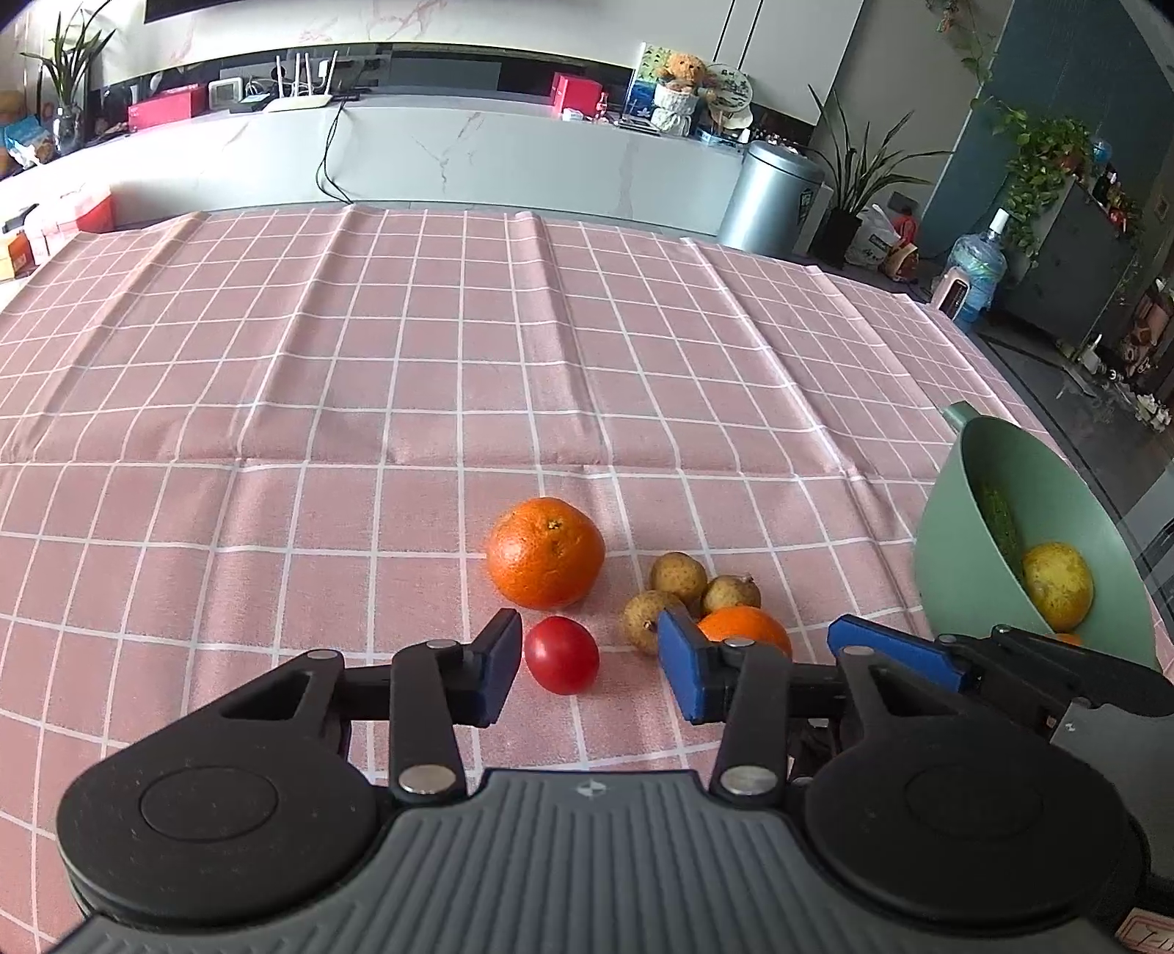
Do you know how wide the red tomato is? ~1.0 in
Which has the lower depth value, the red tomato or the cloth seen at (271, 428)? The red tomato
